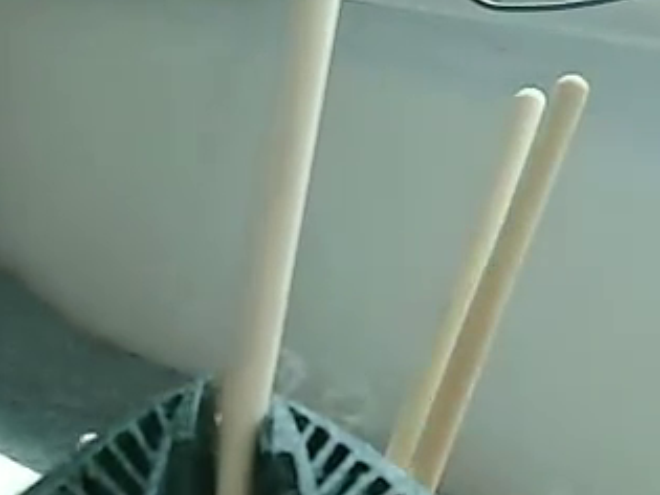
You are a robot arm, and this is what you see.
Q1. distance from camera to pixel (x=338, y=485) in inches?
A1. ~4.2 inches

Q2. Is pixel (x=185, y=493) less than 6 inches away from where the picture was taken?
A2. yes

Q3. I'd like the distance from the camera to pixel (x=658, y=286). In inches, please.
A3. ~15.9 inches

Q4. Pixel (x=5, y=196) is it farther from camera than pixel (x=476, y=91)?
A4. yes

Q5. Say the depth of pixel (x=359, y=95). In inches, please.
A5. ~18.1 inches

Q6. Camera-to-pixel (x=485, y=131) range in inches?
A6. ~16.8 inches

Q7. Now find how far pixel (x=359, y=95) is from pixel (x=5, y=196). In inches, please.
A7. ~12.6 inches

